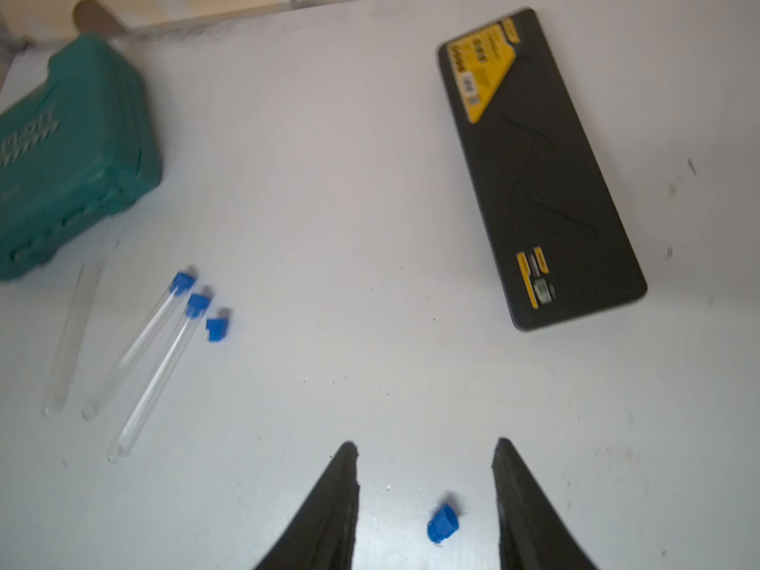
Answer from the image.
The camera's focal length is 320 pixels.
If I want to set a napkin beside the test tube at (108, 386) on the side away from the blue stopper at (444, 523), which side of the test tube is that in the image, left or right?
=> left
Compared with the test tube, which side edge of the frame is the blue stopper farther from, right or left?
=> left
